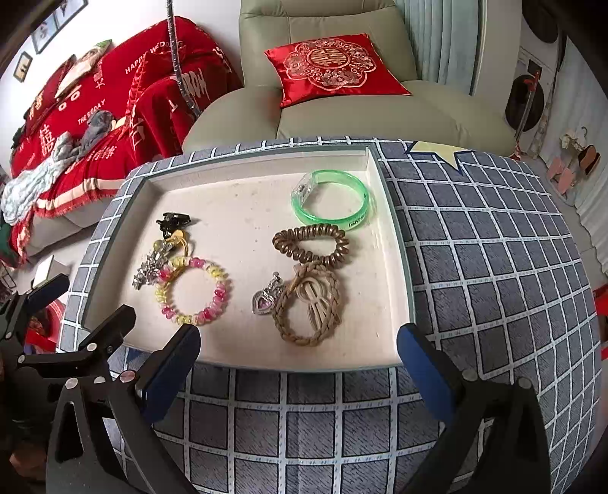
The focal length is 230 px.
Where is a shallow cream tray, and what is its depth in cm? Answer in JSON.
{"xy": [395, 243], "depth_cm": 16.6}
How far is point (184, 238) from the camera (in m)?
0.218
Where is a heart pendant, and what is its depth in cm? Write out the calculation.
Position in the image: (265, 301)
Edge pixels: (256, 314), (278, 273)
Apparent span = sqrt((278 - 256)**2 + (314 - 273)**2) = 47 px
Physical span ~ 3.6 cm
Depth = focal length * physical span / apparent span = 230 * 3.6 / 47 = 17.6 cm
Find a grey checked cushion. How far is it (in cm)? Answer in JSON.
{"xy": [494, 266], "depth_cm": 16.9}
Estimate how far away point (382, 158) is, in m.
0.260
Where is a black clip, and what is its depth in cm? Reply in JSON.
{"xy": [173, 221], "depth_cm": 21.9}
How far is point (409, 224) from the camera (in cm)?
20.5
